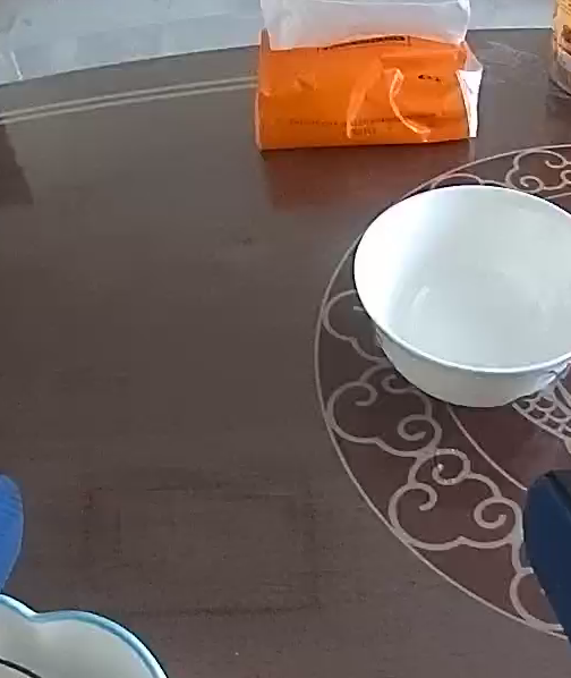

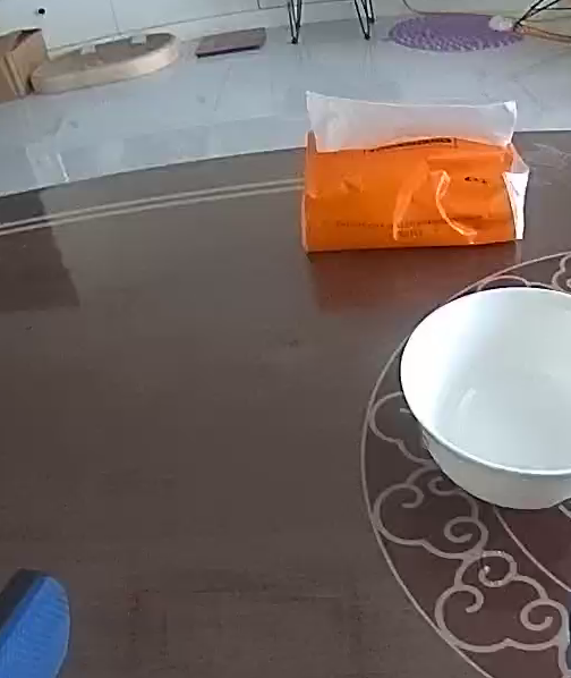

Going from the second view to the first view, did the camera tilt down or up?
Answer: Down.
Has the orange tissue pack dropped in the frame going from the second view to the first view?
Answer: No.
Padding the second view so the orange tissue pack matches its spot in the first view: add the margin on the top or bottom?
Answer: Bottom.
